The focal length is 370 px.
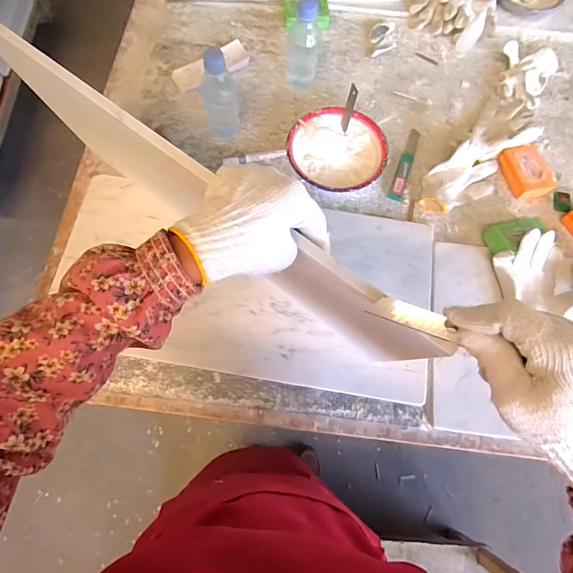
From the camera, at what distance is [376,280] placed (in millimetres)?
628

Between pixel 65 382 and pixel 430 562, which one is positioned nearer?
pixel 65 382

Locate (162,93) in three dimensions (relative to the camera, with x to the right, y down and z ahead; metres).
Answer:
(-0.246, -0.383, 0.744)

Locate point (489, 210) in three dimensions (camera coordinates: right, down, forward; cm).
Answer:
(36.9, -13.9, 69.1)

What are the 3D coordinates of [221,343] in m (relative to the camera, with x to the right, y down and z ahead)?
(-0.104, 0.090, 0.594)

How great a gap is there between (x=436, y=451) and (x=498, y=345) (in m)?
1.292

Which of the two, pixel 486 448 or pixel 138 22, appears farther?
pixel 138 22

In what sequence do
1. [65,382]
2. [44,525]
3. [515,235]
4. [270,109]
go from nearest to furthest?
[65,382] < [515,235] < [270,109] < [44,525]

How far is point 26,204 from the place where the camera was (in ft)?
5.078

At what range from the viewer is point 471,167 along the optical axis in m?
0.697

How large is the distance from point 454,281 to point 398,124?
0.339m

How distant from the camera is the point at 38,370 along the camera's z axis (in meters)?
0.230

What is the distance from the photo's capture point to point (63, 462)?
1.280 meters

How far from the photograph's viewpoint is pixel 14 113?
1.529m

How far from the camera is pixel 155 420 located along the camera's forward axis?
1310 millimetres

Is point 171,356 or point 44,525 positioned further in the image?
point 44,525

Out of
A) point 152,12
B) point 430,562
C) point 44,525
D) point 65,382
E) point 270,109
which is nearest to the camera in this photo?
point 65,382

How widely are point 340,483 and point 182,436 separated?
56.7cm

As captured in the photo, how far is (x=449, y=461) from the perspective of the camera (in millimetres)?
1352

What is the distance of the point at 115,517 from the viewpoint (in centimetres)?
122.9

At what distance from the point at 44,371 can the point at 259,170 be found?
0.199 meters

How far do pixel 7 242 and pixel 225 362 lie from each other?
1.444 metres

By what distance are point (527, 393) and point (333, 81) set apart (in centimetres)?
72.3
